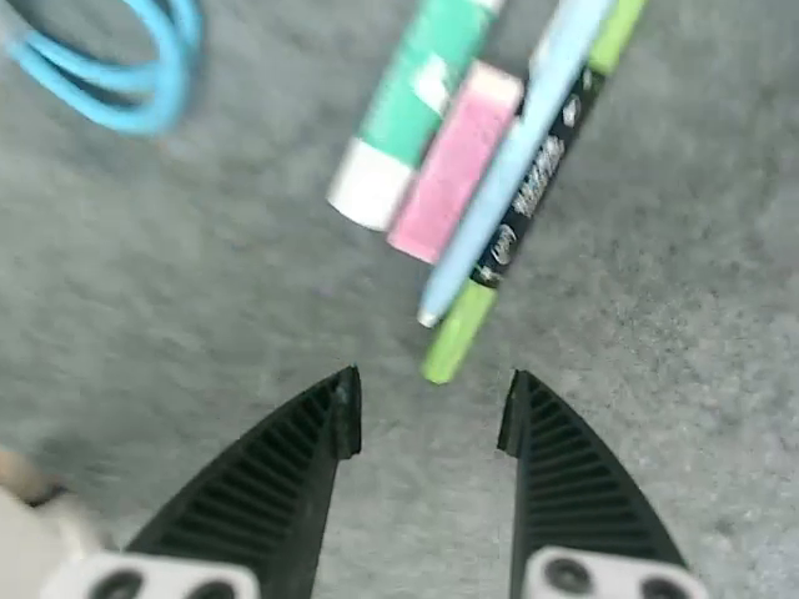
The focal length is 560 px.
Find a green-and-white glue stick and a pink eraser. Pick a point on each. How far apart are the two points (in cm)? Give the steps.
Green-and-white glue stick: at (442, 43), depth ≈ 15.8 cm
Pink eraser: at (490, 96), depth ≈ 16.4 cm
Offset in the image plane ≈ 1.9 cm
Depth offset = 16.4 - 15.8 = 0.6 cm
Straight-line distance = √(offset in the image plane² + depth offset²) = √(1.9² + 0.6²) = 2.0 cm
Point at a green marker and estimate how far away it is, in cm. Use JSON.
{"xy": [458, 330], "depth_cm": 19.7}
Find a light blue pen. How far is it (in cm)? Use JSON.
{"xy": [576, 25], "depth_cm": 16.4}
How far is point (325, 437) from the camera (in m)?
0.113
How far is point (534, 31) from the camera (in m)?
0.173
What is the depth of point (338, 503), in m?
0.235
